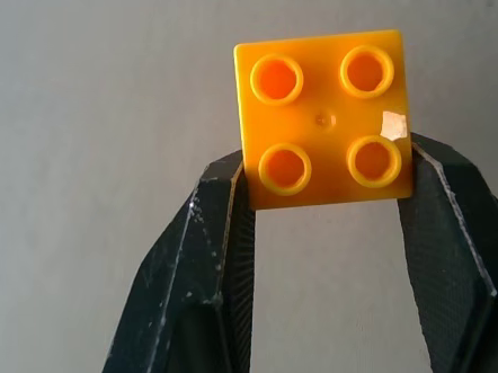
For the yellow-orange cube at pixel x=322, y=99, the width is 3.3cm.
